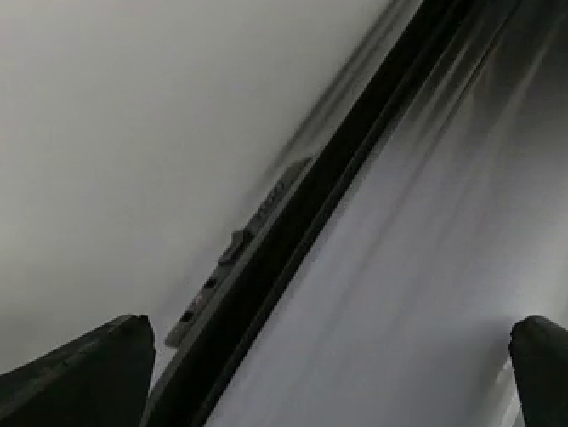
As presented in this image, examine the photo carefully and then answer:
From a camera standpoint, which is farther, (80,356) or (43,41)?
(43,41)

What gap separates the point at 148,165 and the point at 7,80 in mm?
76

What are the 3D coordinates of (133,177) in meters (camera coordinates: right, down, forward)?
(-0.077, -0.018, 0.357)

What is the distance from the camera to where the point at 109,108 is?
357mm

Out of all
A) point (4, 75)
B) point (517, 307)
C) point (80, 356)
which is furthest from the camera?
point (4, 75)

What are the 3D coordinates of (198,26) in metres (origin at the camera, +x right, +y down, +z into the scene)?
(-0.047, -0.104, 0.385)

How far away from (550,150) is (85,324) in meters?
0.246

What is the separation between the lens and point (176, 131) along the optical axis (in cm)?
37.0

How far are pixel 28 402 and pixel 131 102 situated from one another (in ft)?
0.928

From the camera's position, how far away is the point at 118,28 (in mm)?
365

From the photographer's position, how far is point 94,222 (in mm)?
346

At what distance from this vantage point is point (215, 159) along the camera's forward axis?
0.377 metres

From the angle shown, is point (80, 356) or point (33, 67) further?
point (33, 67)

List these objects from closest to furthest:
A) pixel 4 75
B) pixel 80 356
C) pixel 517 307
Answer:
pixel 80 356 < pixel 517 307 < pixel 4 75

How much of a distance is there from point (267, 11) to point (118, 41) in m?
0.093

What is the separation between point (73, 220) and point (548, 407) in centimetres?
27.4

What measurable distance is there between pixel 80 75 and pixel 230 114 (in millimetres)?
81

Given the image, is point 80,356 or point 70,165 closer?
point 80,356

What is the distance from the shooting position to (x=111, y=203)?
1.150ft

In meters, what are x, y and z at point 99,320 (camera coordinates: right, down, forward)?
(-0.091, 0.054, 0.340)

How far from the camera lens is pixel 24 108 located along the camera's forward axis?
0.339 m

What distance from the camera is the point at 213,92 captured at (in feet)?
1.255

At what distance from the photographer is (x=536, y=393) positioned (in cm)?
12.3
